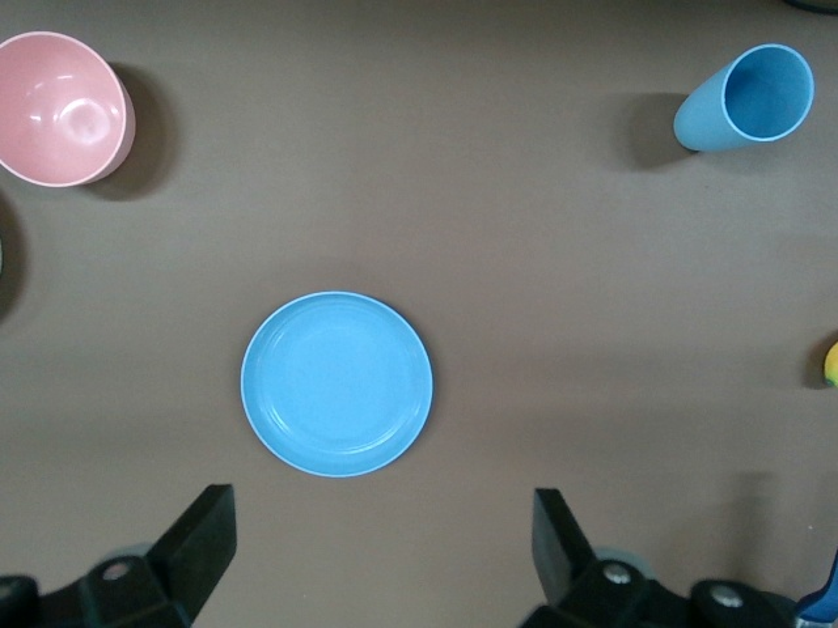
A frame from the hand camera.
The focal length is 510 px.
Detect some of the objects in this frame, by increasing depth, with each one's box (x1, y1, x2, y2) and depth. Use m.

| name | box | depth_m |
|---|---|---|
| blue cup | [674, 43, 814, 152] | 0.465 |
| pink bowl | [0, 31, 135, 187] | 0.500 |
| blue plate | [241, 292, 432, 478] | 0.544 |

